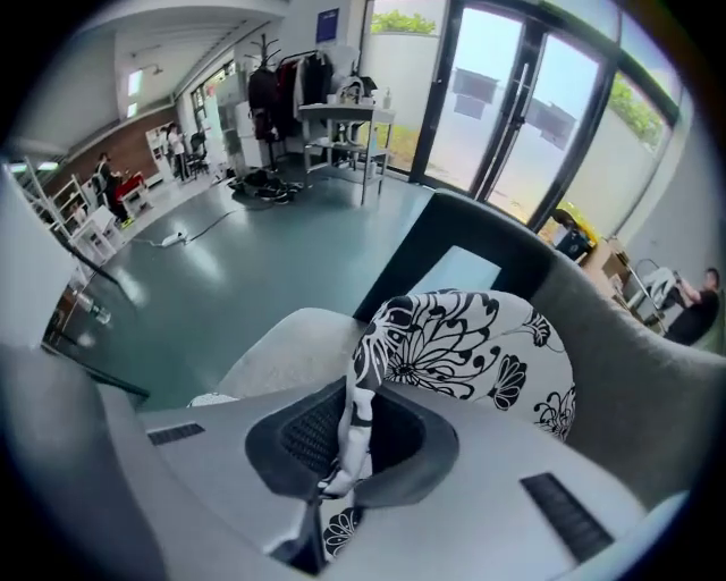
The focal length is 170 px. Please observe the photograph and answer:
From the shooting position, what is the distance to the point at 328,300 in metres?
0.79

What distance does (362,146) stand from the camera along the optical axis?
1.21 meters

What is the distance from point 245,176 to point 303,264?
1356 millimetres

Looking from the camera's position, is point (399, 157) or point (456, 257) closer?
point (456, 257)

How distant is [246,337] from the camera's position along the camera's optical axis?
0.63 meters

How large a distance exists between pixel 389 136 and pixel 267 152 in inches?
72.97

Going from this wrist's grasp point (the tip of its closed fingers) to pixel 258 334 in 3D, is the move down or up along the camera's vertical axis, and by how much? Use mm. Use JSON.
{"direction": "down", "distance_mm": 112}

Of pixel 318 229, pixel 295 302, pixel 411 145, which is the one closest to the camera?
pixel 295 302

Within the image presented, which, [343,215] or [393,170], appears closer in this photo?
[343,215]

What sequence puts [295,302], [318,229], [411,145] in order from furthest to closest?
[411,145] → [318,229] → [295,302]

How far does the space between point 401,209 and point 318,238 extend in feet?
2.76

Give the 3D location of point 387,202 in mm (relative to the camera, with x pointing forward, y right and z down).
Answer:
(1466, 258, -854)

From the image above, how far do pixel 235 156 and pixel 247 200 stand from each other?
195.4cm

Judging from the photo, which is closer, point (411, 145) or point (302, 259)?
point (302, 259)

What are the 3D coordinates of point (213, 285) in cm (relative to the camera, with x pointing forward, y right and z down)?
(75.5, -77.7, -5.1)

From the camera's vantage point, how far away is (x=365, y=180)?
120.8 cm

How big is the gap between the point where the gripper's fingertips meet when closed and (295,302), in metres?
0.72

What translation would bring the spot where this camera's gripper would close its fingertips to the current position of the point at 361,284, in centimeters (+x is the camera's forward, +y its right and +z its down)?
(76.4, 1.6, -10.7)

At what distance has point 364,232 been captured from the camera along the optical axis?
3.760 feet

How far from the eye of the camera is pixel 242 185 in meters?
1.31

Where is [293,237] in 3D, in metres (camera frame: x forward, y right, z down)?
(1.033, -0.425, -0.367)

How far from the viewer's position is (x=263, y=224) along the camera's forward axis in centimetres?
109.5

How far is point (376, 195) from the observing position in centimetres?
153.5

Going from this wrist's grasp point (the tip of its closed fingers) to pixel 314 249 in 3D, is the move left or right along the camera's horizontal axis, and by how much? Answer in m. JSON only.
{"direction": "left", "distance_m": 0.260}

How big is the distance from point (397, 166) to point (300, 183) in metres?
1.24

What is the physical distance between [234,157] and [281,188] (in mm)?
2110

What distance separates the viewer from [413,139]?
5.011 ft
